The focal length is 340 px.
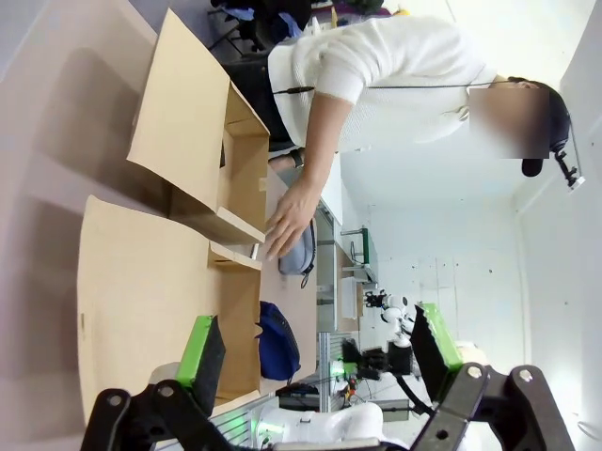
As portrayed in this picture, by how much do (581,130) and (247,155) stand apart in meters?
3.227

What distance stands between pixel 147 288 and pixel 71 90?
0.251m

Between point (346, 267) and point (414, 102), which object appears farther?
point (346, 267)

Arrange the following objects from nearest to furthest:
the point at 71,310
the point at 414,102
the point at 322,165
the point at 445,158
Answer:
the point at 71,310 → the point at 322,165 → the point at 414,102 → the point at 445,158

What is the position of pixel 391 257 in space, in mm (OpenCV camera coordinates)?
(1043, 315, 3822)

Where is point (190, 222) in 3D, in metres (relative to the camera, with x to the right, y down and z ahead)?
(-0.167, -0.013, 0.499)

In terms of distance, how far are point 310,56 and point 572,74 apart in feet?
10.148

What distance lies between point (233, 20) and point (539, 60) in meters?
2.614

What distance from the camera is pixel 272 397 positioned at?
105.2cm

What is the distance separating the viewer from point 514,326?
10.485 ft

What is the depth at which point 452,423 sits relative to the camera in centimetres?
7.1

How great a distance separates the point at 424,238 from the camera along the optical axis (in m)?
3.815

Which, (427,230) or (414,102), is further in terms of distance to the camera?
(427,230)

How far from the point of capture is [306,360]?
1.086 metres

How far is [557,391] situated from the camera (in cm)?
240.8

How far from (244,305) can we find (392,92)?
593mm

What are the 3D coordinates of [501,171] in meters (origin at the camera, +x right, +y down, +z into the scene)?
(2.213, -0.651, 3.277)

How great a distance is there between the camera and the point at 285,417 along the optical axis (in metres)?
0.985

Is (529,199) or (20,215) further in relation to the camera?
(529,199)

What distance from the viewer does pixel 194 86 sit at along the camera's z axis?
0.410 m

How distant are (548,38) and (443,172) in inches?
71.76

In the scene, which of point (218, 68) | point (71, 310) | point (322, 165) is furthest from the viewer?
point (322, 165)

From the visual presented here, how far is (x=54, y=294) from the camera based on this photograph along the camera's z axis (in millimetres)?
287
